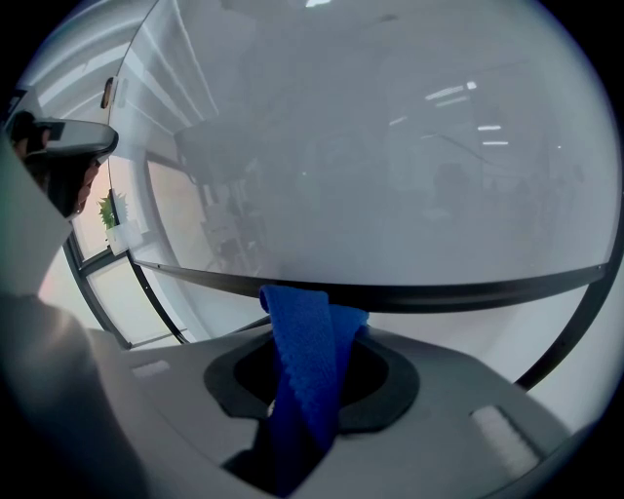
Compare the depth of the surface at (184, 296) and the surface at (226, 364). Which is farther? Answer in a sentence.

Comparing the surface at (184, 296) with the surface at (226, 364), the object at greater depth is the surface at (184, 296).

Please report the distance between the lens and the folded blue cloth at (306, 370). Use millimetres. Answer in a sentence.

In this image, the depth of the folded blue cloth at (306, 370) is roughly 63 mm.

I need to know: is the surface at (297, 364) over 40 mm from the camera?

Yes

